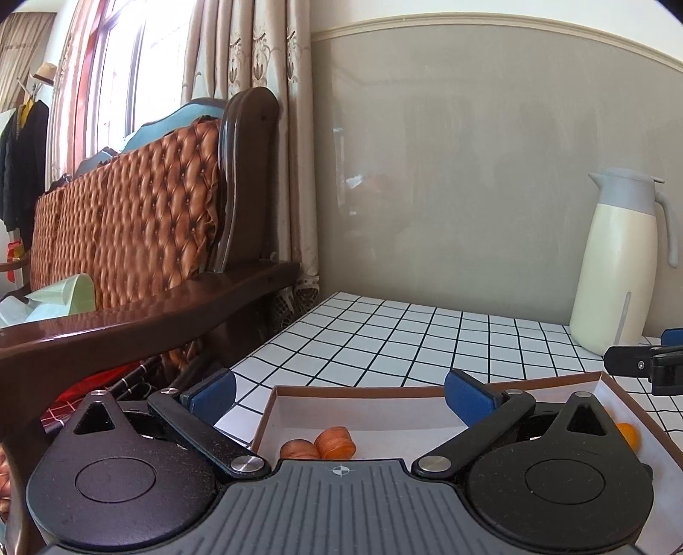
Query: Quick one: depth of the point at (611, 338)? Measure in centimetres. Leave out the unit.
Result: 32.8
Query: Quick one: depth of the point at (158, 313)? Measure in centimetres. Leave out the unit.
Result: 32.7
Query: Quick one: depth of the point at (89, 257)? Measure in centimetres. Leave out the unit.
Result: 68.3
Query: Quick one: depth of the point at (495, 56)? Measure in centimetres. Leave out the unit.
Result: 39.7
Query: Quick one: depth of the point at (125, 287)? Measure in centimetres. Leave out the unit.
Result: 57.5
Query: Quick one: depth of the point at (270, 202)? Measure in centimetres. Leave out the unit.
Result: 58.9
